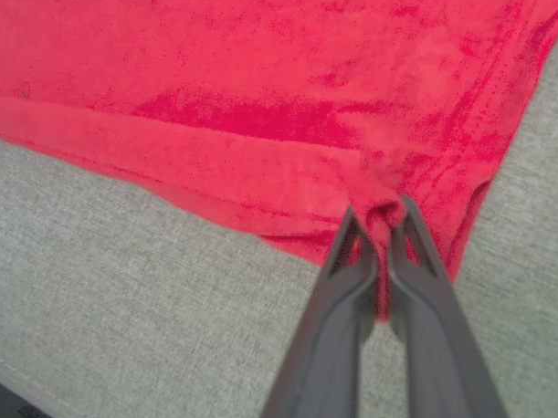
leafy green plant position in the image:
not visible
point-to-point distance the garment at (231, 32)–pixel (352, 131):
5.9 cm
